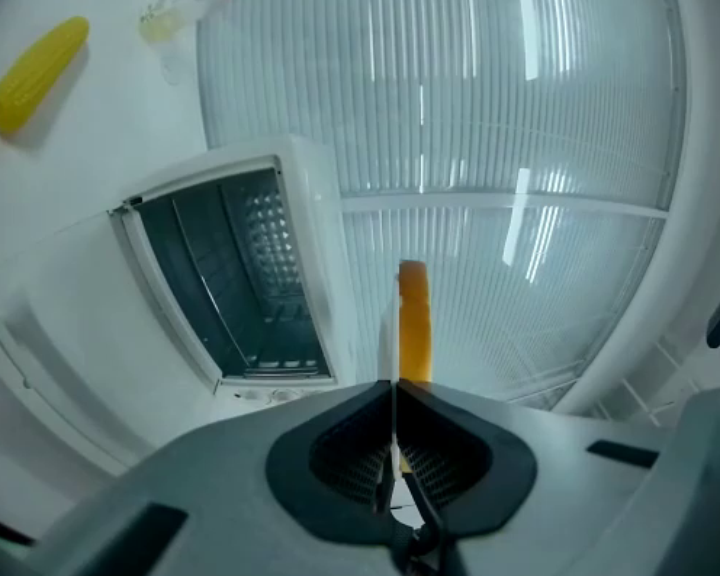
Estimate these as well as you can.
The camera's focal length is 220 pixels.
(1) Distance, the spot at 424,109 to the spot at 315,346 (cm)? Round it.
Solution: 51 centimetres
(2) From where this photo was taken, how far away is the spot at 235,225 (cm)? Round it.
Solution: 44 centimetres
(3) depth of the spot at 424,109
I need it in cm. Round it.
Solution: 34 centimetres
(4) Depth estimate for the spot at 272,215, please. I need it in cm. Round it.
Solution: 44 centimetres
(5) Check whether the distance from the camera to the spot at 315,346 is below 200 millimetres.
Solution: No
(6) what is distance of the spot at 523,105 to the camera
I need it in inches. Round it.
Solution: 12 inches
